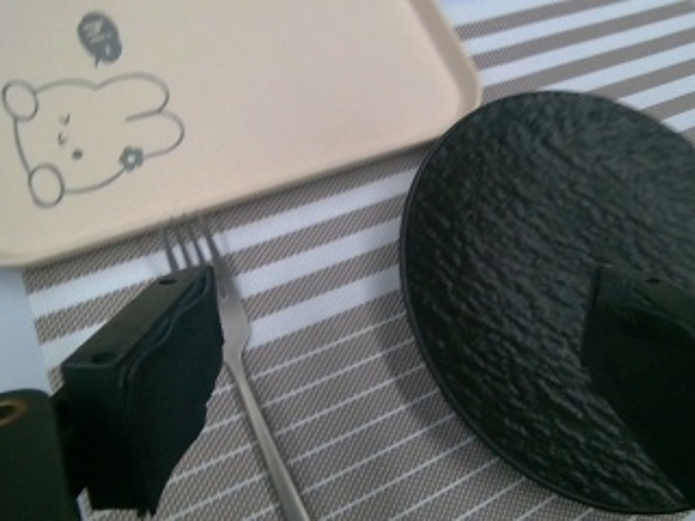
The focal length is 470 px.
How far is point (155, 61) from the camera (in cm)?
24.2
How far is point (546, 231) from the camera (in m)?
0.24
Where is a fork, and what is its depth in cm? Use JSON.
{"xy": [233, 320], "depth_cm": 20.9}
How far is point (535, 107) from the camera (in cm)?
25.5
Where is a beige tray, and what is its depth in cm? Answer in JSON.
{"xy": [105, 116], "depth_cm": 22.8}
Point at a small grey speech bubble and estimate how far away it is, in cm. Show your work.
Position in the image: (96, 29)
Edge pixels: (85, 48), (116, 28)
Span in the image = sqrt((116 - 85)^2 + (48 - 28)^2) = 37 px
Actual span: about 1.9 cm
Distance = focal length * actual span / span in the image = 470 * 1.9 / 37 = 24.1 cm
